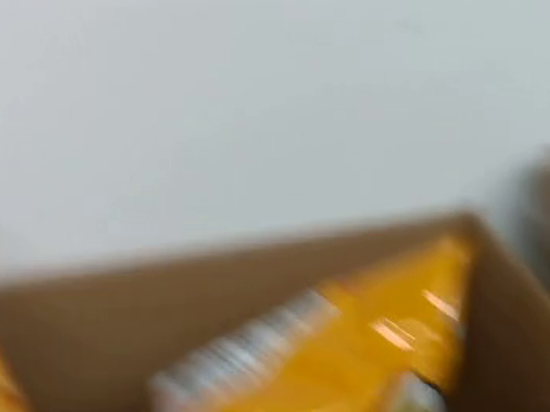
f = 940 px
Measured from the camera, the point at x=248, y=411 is 43.0 cm away.
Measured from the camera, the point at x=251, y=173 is 53.5 cm away.
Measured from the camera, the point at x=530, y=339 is 47.9 cm away.
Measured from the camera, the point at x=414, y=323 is 48.5 cm away.
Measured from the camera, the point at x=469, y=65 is 53.0 cm away.
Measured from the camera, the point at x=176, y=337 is 52.6 cm away.
